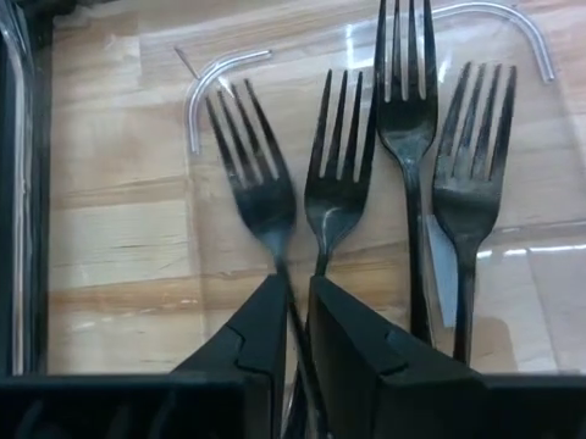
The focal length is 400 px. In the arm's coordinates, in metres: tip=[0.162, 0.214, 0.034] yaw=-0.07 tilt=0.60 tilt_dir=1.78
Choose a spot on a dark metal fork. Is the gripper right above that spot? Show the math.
Dark metal fork: pixel (264, 194)
Spot straight below the gripper: (308, 298)
Gap right in the picture ≈ -0.015 m
Gap up in the picture ≈ 0.039 m
Picture right, in the arm's axes = (cos(yaw), sin(yaw)) = (cos(-0.07), sin(-0.07)) = (0.998, -0.070)
Picture up, in the arm's axes = (-sin(yaw), cos(yaw)) = (0.070, 0.998)
Move = gap right · picture right + gap up · picture up = -0.015 · (0.998, -0.070) + 0.039 · (0.070, 0.998) = (-0.012, 0.040) m
Goal = tip + move = (0.162, 0.214) + (-0.012, 0.040) = (0.150, 0.254) m
Distance to move = √((-0.012)² + 0.040²) = 0.042 m
Lined up (within 0.02 m)? 0.042 ≥ 0.02, so no
